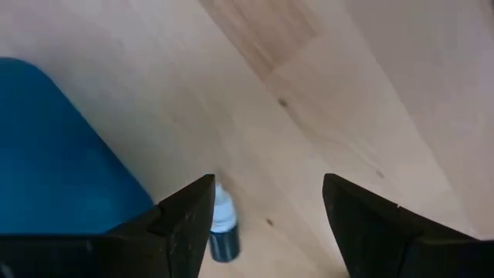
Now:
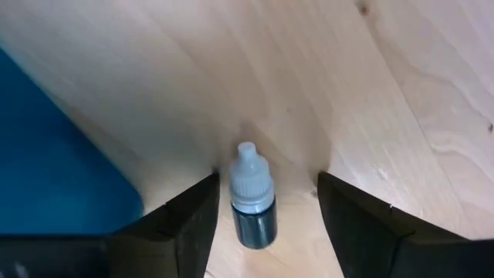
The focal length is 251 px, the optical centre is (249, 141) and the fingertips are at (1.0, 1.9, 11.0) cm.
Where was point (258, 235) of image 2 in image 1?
[224, 251]
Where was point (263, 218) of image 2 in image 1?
[229, 237]
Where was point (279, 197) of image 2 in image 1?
[241, 223]
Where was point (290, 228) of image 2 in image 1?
[251, 250]
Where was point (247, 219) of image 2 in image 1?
[216, 237]
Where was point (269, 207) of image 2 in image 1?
[234, 229]
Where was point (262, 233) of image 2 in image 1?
[227, 250]
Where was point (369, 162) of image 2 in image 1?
[305, 199]
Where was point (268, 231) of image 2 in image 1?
[232, 248]
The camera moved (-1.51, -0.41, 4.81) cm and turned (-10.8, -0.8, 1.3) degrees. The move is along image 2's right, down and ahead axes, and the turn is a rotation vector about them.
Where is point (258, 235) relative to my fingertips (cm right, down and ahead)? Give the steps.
Match in image 1: (224, 251)
Lens distortion: small
Without the rotation = (224, 251) rotated by (10.8, 0.8, -1.3) degrees = (231, 199)
Parallax in y = 199 - 235 = -36 px
Pixels from centre = 199 - 141 = 58 px
Depth = (focal length * move down - pixels from centre * move ahead) / parallax = (251 * (-0.41) - 58 * 4.81) / (-36) = (-102.91 - 278.98) / (-36) = -381.89 / (-36) = 10.6 cm
Right of the camera = (x - centre x) * depth / focal length = (258 - 249) * 10.6 / 251 = 0.4 cm
Down from the camera = (y - centre y) * depth / focal length = (235 - 141) * 10.6 / 251 = 4.0 cm
Offset = (right, down, depth) - fingertips = (0.4, 4.0, 10.6) - (1.0, 1.9, 11.0) = (-0.6, 2.1, -0.4) cm
Between the fingers? no
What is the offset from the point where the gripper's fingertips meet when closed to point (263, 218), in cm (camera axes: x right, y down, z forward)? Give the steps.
Match in image 1: (229, 237)
Lens distortion: small
Without the rotation = (229, 237) rotated by (10.8, 0.8, -1.3) degrees = (235, 186)
Parallax in y = 186 - 218 = -32 px
Pixels from centre = 186 - 141 = 45 px
Depth = (focal length * move down - pixels from centre * move ahead) / parallax = (251 * (-0.41) - 45 * 4.81) / (-32) = (-102.91 - 216.45) / (-32) = -319.36 / (-32) = 10.0 cm
Right of the camera = (x - centre x) * depth / focal length = (263 - 249) * 10.0 / 251 = 0.6 cm
Down from the camera = (y - centre y) * depth / focal length = (218 - 141) * 10.0 / 251 = 3.1 cm
Offset = (right, down, depth) - fingertips = (0.6, 3.1, 10.0) - (1.0, 1.9, 11.0) = (-0.4, 1.2, -1.0) cm
Between the fingers? yes
